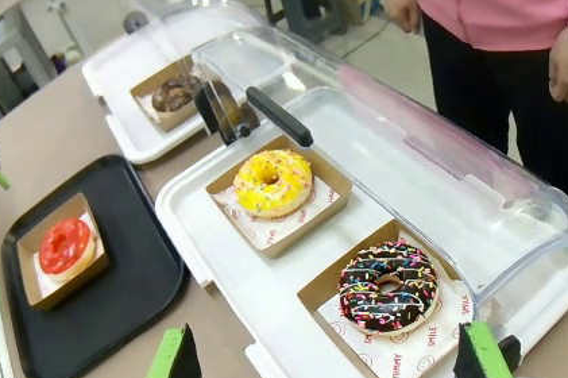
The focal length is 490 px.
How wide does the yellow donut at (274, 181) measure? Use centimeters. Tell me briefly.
Width-wise, the yellow donut at (274, 181) comes in at 10 cm.

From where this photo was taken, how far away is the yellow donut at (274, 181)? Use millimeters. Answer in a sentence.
Measured from the camera, the yellow donut at (274, 181) is 582 mm away.

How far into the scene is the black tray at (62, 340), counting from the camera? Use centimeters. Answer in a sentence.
Relative to the camera, the black tray at (62, 340) sits at a depth of 51 cm.

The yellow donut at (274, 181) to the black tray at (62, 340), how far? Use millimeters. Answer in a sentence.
The yellow donut at (274, 181) and the black tray at (62, 340) sit about 341 mm from each other.

